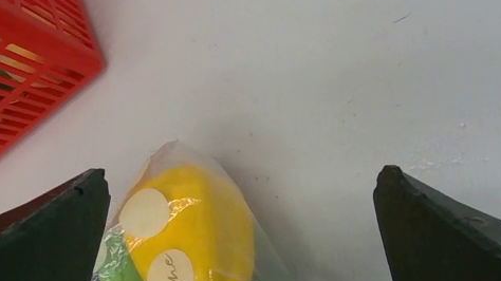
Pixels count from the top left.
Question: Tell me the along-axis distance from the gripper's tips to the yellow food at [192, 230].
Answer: Estimated 0.033 m.

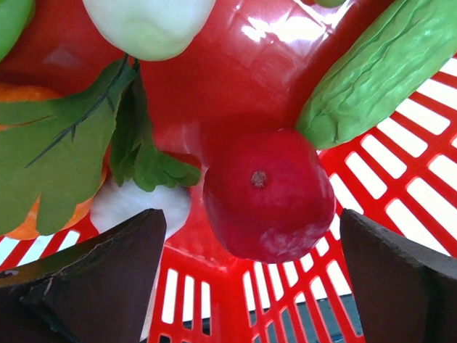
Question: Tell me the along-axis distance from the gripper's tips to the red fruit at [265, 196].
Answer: Estimated 0.005 m.

